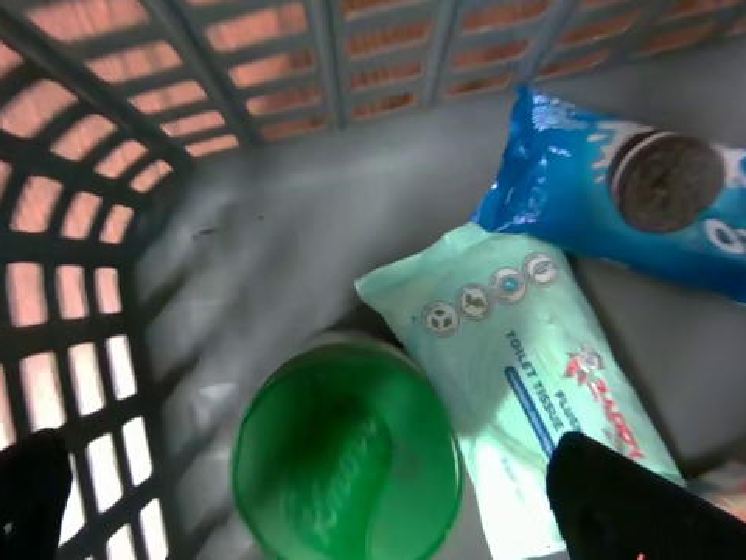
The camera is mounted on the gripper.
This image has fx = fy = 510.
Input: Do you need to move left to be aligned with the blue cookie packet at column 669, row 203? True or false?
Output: false
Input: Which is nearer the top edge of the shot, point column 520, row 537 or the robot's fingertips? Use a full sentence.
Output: The robot's fingertips are nearer the top of the shot than point column 520, row 537.
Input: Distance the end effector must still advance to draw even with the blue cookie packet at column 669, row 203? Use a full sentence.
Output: In the pointing direction, the distance still to close between the jaws and the blue cookie packet at column 669, row 203 is 0.110 m.
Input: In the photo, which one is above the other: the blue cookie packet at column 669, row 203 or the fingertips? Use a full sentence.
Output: The blue cookie packet at column 669, row 203 appears above the fingertips in the photo.
